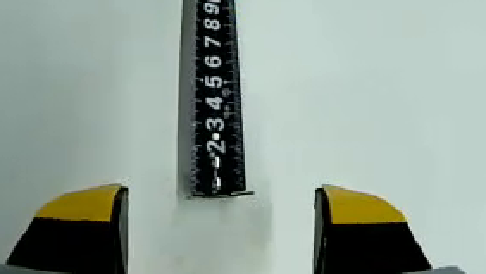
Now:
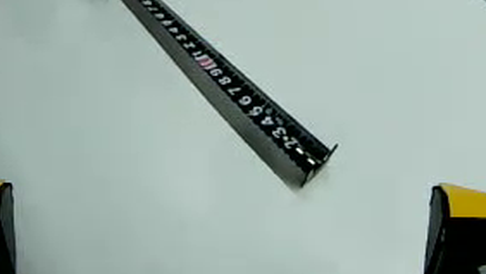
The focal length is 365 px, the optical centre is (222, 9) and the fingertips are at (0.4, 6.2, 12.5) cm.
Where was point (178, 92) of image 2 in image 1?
[164, 0]
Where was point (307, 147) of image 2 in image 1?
[226, 166]
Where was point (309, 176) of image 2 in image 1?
[201, 194]
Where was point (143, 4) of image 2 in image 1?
out of view
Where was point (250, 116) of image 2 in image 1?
[201, 83]
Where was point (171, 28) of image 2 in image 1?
out of view
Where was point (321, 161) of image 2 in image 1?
[227, 192]
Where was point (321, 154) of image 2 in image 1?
[233, 186]
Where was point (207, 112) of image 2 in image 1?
[170, 45]
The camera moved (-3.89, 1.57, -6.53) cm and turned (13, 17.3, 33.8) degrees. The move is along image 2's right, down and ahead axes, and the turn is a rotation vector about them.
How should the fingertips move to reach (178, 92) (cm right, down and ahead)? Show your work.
In image 1: (164, 0)
Lens distortion: small
With the camera's turn undone = (164, 0) rotated by (-13, -17.3, -33.8) degrees = (76, 156)
Parallax in x = 76 - 178 = -102 px
Pixels from centre = 76 - 222 = -146 px
Depth = (focal length × move right - pixels from centre × move ahead) / parallax = (365 × (-3.89) - (-146) × (-6.53)) / (-102) = (-1419.85 - 953.38) / (-102) = -2373.23 / (-102) = 23.3 cm
Right of the camera ≈ -2.9 cm
Down from the camera ≈ 5.4 cm
Offset = (right, down, depth) - fingertips = (-2.9, 5.4, 23.3) - (0.4, 6.2, 12.5) = (-3.3, -0.8, 10.8) cm
Between the fingers? no
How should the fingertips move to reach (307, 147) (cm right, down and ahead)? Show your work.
In image 1: (226, 166)
Lens distortion: significant, but it mostly cancels in the depth
With the camera's turn undone = (226, 166) rotated by (-13, -17.3, -33.8) degrees = (240, 272)
Parallax in y = 272 - 147 = 125 px
Pixels from centre = 272 - 9 = 263 px
Depth = (focal length × move down - pixels from centre × move ahead) / parallax = (365 × 1.57 - 263 × (-6.53)) / 125 = (573.05 - (-1717.39)) / 125 = 2290.44 / 125 = 18.3 cm
Right of the camera ≈ 4.5 cm
Down from the camera ≈ 7.5 cm
Offset = (right, down, depth) - fingertips = (4.5, 7.5, 18.3) - (0.4, 6.2, 12.5) = (4.1, 1.3, 5.8) cm
Between the fingers? no
